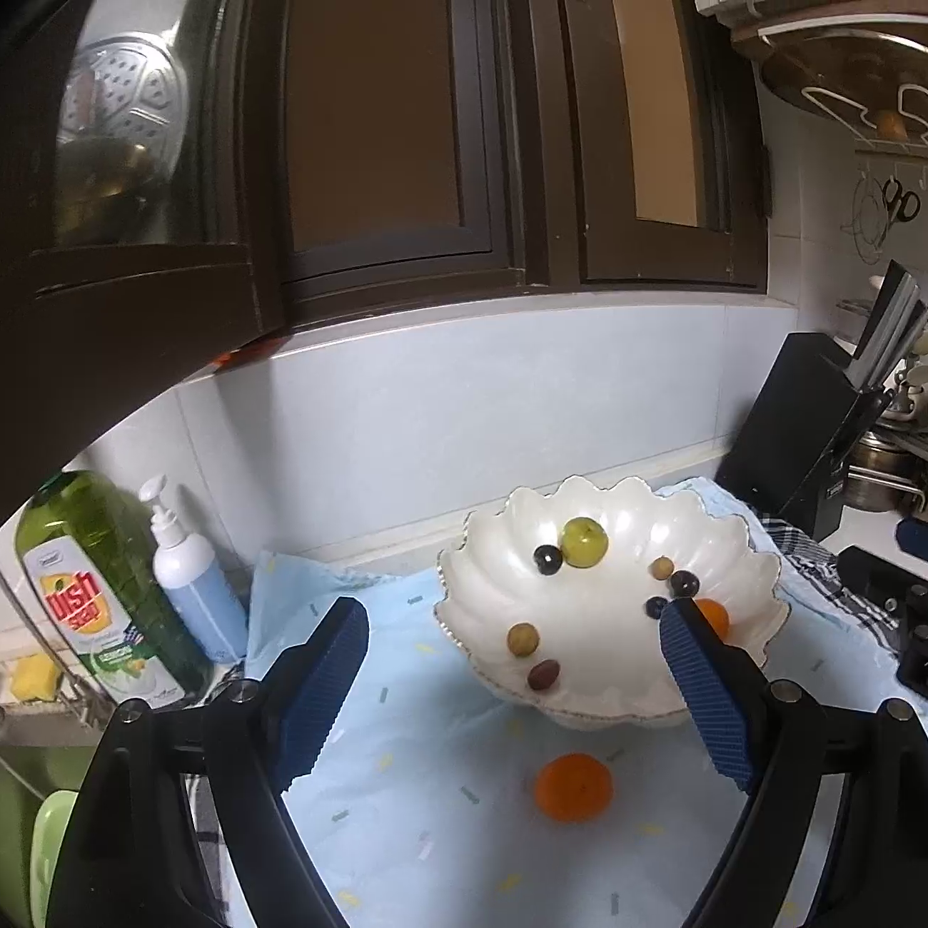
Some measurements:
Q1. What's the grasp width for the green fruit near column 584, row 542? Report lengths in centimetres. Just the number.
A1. 4.7

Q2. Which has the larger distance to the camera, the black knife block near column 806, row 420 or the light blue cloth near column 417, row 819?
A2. black knife block

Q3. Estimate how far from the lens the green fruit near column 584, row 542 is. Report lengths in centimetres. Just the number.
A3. 40.4

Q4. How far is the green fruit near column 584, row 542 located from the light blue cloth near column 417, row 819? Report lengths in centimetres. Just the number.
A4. 27.8

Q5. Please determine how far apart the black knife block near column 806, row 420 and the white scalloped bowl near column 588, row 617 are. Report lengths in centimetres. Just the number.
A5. 30.8

